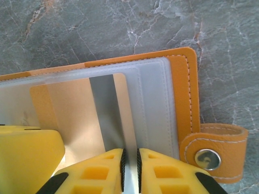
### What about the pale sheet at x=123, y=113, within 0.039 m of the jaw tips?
Yes.

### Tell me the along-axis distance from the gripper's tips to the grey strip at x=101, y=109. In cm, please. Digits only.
0.5

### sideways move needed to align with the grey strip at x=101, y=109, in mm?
left 17

